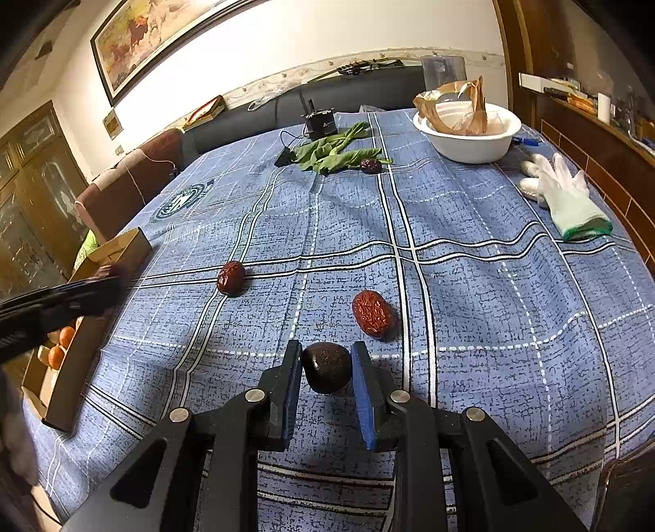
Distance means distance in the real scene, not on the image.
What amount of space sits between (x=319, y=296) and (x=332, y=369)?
0.239 feet

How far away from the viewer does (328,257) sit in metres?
0.20

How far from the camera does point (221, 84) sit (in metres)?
1.21

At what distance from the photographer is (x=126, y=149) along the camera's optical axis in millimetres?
1703

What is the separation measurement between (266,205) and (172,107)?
2.03 meters

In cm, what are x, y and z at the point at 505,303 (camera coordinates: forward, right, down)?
(12.9, 11.5, 1.3)

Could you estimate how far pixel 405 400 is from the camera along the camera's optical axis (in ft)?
0.24

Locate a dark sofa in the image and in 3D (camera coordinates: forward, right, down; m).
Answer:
[360,92], at (0.965, 0.181, -0.929)

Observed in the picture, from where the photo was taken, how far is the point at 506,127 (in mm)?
204

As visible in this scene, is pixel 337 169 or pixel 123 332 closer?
pixel 123 332

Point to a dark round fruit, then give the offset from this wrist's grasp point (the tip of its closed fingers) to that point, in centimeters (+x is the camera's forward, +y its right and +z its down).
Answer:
[326, 367], offset (-2.0, 0.0, 0.2)

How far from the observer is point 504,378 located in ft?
0.33

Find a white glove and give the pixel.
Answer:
(569,201)

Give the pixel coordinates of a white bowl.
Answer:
[467, 135]

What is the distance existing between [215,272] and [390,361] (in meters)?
0.18

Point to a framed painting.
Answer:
[143,37]

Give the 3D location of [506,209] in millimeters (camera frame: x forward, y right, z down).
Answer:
(178, 166, -66)

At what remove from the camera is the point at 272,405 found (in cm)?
7.5

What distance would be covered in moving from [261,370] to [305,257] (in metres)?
0.10

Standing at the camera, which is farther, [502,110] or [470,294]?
[502,110]

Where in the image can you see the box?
[73,368]

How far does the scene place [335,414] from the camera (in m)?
0.12

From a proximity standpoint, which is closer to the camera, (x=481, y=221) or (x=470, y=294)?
(x=470, y=294)
